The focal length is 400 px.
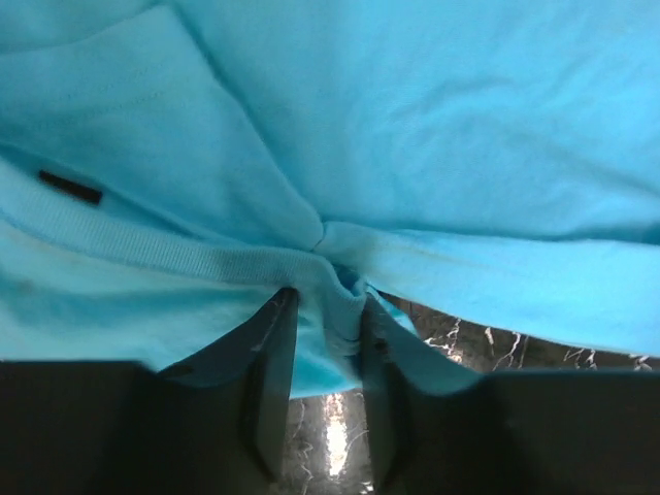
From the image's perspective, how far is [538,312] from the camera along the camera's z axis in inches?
7.04

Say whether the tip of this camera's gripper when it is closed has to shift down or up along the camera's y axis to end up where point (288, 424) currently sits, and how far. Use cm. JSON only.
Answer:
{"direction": "down", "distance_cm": 6.9}

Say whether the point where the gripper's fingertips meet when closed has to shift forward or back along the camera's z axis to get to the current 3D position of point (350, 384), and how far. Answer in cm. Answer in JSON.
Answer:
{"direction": "forward", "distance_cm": 2.1}

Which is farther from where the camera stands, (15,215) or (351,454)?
(351,454)

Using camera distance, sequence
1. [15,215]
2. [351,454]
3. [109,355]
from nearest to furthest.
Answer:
[15,215] → [109,355] → [351,454]

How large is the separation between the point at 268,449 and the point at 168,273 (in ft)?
0.280

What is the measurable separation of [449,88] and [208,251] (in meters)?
0.106

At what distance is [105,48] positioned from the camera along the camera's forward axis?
4.97 inches

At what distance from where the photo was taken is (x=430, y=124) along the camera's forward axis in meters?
0.153

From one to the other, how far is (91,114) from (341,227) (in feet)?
0.311

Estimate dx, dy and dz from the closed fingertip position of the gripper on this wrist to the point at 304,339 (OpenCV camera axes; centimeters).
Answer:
(-0.9, 1.6, 1.2)

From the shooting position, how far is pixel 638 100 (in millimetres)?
162

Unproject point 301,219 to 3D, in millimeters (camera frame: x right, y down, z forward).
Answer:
(-11, -12, 151)

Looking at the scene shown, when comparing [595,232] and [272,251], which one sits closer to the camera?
[272,251]

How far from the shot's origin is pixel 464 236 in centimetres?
16.3

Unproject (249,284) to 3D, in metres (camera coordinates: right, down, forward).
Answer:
(-0.031, 0.012, 0.151)

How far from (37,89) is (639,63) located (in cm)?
21.9

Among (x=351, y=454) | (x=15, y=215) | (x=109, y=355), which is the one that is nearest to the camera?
(x=15, y=215)

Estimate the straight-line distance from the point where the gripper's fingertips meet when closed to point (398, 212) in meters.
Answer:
0.047

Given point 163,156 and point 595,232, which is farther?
point 595,232

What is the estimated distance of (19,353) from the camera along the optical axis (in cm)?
15.6

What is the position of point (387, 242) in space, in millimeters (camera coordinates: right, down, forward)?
(22, -3, 157)

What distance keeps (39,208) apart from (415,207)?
0.448 ft

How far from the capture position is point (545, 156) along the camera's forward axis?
0.164 meters

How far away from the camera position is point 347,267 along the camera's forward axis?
0.159 meters

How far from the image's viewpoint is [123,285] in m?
0.152

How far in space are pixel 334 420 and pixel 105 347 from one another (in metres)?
0.115
